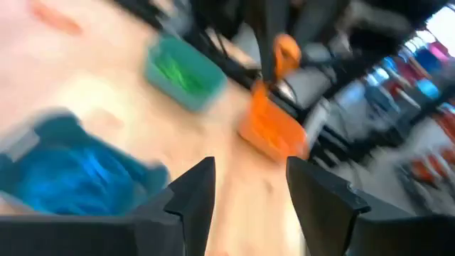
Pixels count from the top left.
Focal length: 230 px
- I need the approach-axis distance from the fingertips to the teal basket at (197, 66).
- The teal basket at (197, 66): 40.9 centimeters.
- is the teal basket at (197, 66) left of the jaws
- Yes
